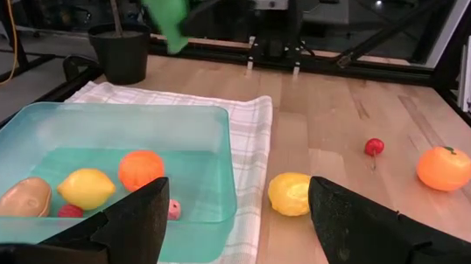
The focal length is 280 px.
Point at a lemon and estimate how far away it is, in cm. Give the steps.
Location: (87, 188)
Endpoints: (70, 173), (101, 203)
Size in pixels = √((101 − 70)² + (203 − 173)²) = 43 px
Actual size ≈ 4.5 cm
Distance = focal length × actual size / size in pixels = 280 × 4.5 / 43 = 29.3 cm
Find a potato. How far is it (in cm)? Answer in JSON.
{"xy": [25, 197], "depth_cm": 26.3}
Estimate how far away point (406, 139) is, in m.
0.444
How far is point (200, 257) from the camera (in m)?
0.253
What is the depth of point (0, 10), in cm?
231.3
